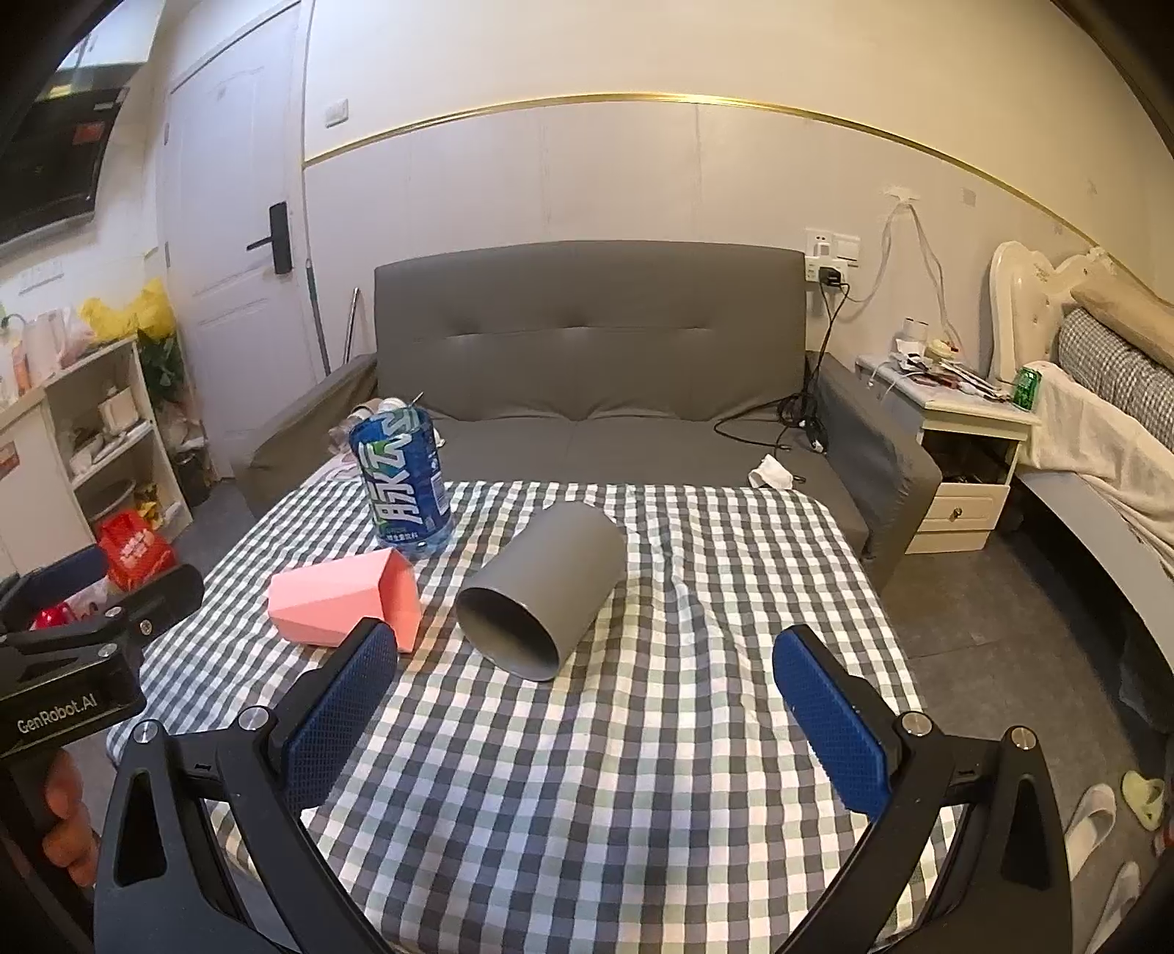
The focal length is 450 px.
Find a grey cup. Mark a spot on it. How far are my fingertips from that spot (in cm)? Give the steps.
Where the fingertips would meet: pixel (590, 617), depth: about 12.9 cm
Grey cup: pixel (541, 588), depth: about 22.9 cm
Ahead = object depth - fingertip depth = 22.9 - 12.9 = 10.0 cm
Right of the fingertips: about -2.4 cm
Down from the fingertips: about 1.3 cm
Distance = sqrt(ahead^2 + right^2 + down^2) = sqrt(10.0^2 + (-2.4)^2 + 1.3^2) = 10.4 cm
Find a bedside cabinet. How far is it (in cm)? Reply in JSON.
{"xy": [969, 456], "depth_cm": 95.4}
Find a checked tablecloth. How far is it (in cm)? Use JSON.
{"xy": [588, 771], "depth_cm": 19.3}
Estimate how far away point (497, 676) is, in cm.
25.1
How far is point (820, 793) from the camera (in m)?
0.17
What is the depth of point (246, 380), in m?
1.35
